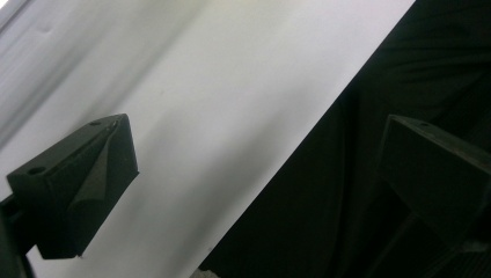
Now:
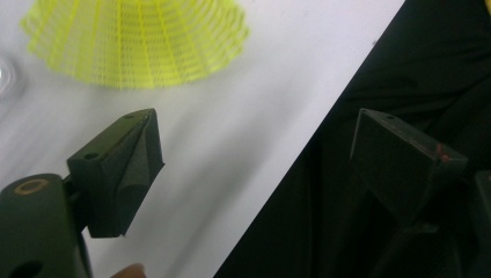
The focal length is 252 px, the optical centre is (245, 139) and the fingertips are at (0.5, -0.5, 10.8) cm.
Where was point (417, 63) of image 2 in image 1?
[472, 10]
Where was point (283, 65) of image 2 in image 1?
out of view
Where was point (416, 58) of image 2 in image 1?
[472, 5]
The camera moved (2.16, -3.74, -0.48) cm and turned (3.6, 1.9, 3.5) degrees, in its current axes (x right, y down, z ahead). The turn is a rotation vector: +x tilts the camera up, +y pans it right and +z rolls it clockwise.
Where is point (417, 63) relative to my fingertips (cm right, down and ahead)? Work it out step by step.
In image 1: (472, 10)
Lens distortion: small
With the camera's turn undone = (472, 10) rotated by (-3.6, -1.9, -3.5) degrees = (444, 20)
Parallax in y = 20 − 63 = -43 px
Pixels from centre = 20 − 139 = -119 px
Depth = (focal length × move down − pixels from centre × move ahead) / parallax = (252 × (-3.74) − (-119) × (-0.48)) / (-43) = (-942.48 − 57.12) / (-43) = -999.6 / (-43) = 23.2 cm
Right of the camera ≈ 16.0 cm
Down from the camera ≈ -7.1 cm
From the fingertips = (right, down, depth) − fingertips = (16.0, -7.1, 23.2) − (0.5, -0.5, 10.8) = (15.5, -6.6, 12.4) cm
Would the fingertips close on that exact spot? no
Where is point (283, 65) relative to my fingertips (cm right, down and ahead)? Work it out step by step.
In image 1: out of view, so can't triangulate
Depth ≈ 13.3 cm
Right of the camera = (x − centre x) × depth / focal length = (283 − 245) × 13.3 / 252 = 2.0 cm
Down from the camera = (y − centre y) × depth / focal length = (65 − 139) × 13.3 / 252 = -3.9 cm
From the fingertips = (right, down, depth) − fingertips = (2.0, -3.9, 13.3) − (0.5, -0.5, 10.8) = (1.5, -3.4, 2.5) cm
Would the fingertips close on that exact spot? no
